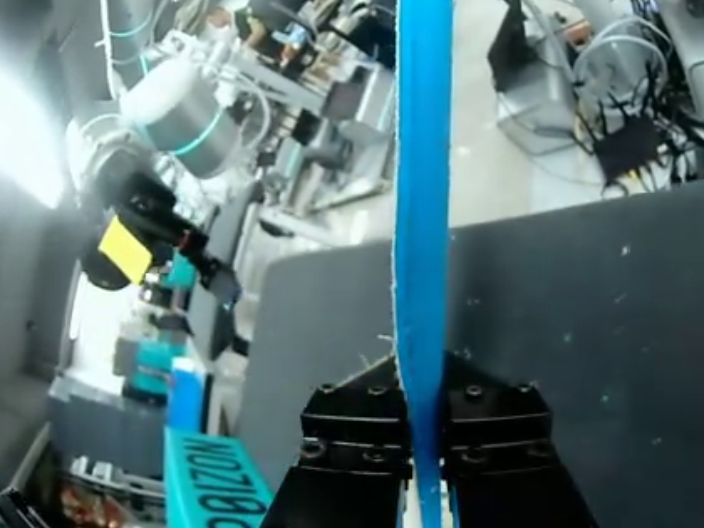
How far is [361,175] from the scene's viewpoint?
2.042 meters

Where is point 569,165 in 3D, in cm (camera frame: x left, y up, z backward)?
(-62.6, 28.7, -86.5)

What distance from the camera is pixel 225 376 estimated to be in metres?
1.303

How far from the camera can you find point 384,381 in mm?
98

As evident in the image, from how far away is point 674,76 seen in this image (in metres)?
0.516

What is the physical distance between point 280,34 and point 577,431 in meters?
2.897

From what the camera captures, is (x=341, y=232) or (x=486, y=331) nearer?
(x=486, y=331)

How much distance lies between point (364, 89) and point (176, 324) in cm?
468.8

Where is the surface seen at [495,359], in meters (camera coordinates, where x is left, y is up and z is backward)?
(-0.096, -0.068, -0.225)

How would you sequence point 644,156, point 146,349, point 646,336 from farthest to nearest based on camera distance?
point 146,349 → point 644,156 → point 646,336

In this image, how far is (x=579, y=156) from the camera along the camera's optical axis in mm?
839

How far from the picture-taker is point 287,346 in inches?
21.54

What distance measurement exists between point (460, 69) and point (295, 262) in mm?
1653

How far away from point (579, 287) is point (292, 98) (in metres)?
2.225

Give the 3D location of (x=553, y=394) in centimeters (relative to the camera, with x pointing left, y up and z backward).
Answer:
(-11.7, -8.3, -17.9)

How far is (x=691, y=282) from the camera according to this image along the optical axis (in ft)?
0.396

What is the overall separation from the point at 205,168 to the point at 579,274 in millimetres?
464

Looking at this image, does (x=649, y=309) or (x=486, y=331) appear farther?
(x=486, y=331)

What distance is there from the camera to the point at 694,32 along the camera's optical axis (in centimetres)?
36.8

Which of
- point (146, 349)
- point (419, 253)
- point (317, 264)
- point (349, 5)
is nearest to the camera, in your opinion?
point (419, 253)

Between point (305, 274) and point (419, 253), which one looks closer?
point (419, 253)

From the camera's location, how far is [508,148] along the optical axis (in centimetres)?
120.6

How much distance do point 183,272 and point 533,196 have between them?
255.2cm
